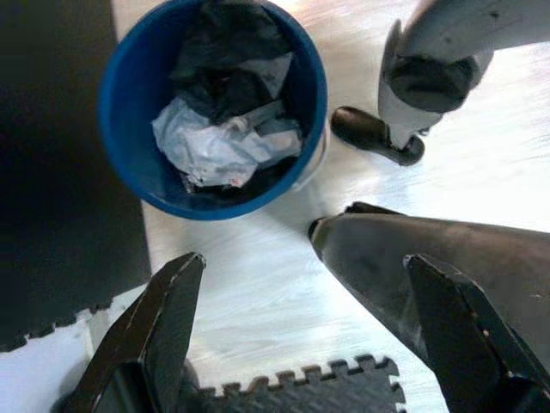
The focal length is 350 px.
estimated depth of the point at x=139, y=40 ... 44.9 centimetres
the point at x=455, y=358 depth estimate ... 8.3 centimetres
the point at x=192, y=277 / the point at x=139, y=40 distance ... 44.7 centimetres
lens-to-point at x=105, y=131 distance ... 42.9 centimetres
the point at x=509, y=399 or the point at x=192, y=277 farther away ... The point at x=192, y=277
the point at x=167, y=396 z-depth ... 7.7 centimetres
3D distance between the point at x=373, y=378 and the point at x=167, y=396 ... 62.1 centimetres
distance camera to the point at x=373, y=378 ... 60.9 centimetres
